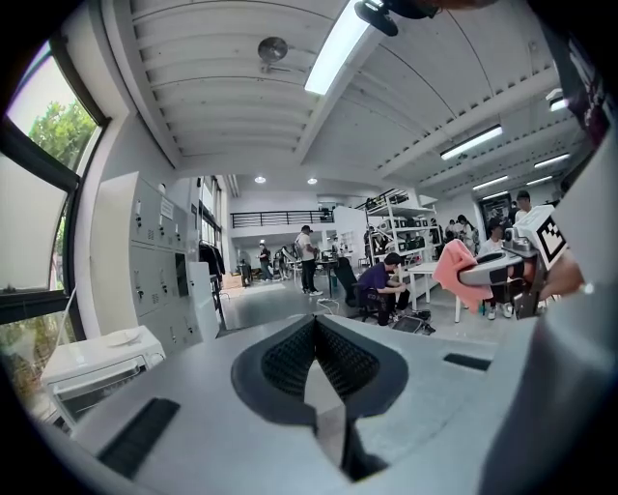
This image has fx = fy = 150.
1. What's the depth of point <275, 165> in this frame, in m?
Estimated at 2.05 metres.
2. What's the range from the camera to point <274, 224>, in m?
Somewhere near 5.44 metres.
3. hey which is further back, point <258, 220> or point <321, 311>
That would be point <258, 220>.
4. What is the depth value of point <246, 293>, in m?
About 3.86 metres.
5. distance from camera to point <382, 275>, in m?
It's about 1.88 metres away.
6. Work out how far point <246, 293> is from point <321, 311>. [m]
About 2.60 metres, straight-line.
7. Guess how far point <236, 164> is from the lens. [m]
It's 1.86 metres away.
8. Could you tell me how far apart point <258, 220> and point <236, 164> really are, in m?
My estimate is 3.58 metres.
